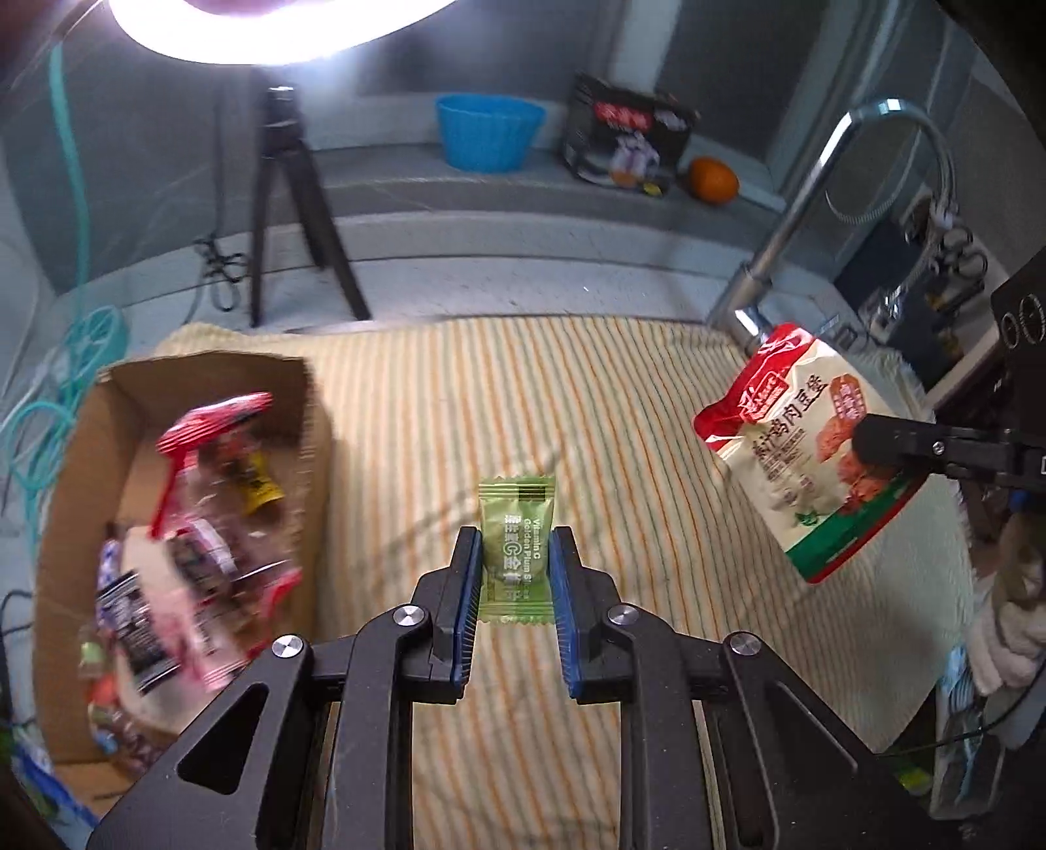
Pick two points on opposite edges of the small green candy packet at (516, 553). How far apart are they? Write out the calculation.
Actual span ≈ 4.8 cm
Edges: (516, 476), (516, 623)
Apparent span = 623 − 476 = 147 px
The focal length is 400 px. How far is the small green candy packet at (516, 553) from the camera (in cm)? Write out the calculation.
Distance = focal length × actual span ÷ apparent span = 400 × 4.8 ÷ 147 = 13.1 cm
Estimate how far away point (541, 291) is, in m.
0.373
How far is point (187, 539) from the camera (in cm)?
11.0
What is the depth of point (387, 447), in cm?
22.3
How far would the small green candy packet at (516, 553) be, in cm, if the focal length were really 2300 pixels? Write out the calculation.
Distance = focal length × actual span ÷ apparent span = 2300 × 4.8 ÷ 147 = 75.1 cm
